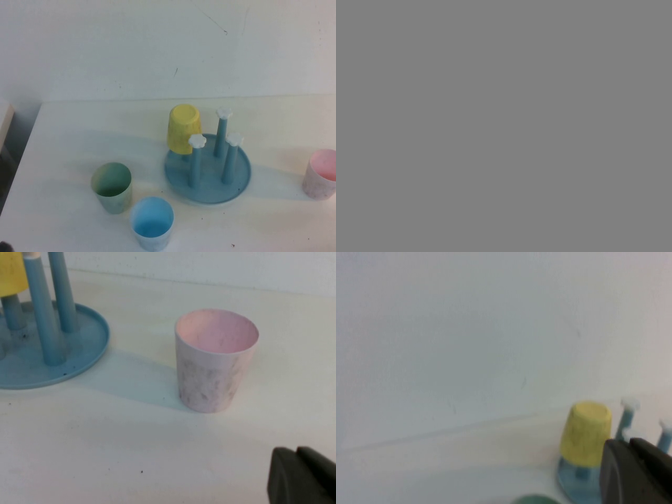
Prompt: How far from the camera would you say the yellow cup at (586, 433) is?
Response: 46.1 centimetres

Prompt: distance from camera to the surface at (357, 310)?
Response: 47.5 centimetres

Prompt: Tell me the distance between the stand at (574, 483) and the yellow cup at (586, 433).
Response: 11.5 centimetres

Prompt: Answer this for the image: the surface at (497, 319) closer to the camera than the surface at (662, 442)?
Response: no

